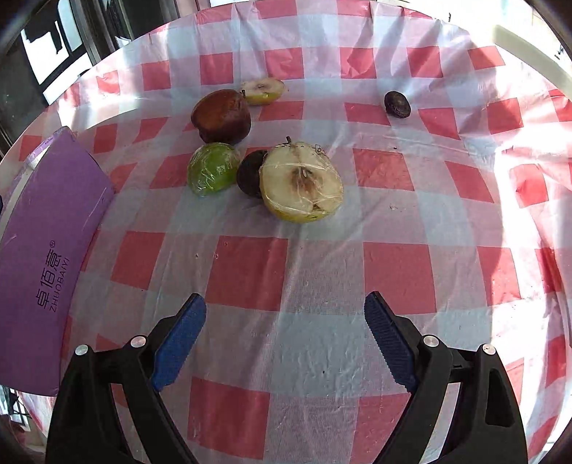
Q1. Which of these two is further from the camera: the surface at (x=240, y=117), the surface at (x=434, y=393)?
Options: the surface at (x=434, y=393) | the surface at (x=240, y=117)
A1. the surface at (x=240, y=117)

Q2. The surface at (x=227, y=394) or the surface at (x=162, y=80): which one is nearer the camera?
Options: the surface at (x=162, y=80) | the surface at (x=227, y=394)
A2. the surface at (x=227, y=394)

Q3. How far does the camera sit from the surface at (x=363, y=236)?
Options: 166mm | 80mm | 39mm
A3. 166mm

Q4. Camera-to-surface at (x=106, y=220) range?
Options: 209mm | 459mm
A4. 209mm

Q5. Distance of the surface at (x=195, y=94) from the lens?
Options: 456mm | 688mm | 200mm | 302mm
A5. 302mm

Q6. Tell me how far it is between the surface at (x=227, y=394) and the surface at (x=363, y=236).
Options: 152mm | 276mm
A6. 152mm

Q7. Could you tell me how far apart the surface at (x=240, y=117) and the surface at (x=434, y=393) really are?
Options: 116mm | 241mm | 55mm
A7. 241mm

